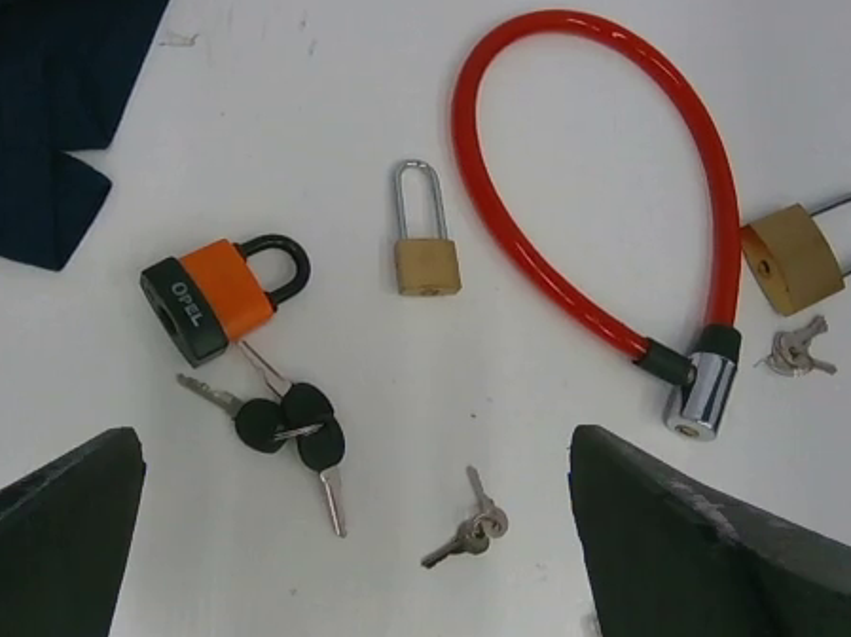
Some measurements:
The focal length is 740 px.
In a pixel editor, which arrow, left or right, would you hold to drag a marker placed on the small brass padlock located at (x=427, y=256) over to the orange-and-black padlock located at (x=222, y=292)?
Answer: left
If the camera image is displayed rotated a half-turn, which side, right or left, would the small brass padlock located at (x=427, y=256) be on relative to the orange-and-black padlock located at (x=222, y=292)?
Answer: left
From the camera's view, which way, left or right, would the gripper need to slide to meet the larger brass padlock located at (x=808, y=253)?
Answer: right
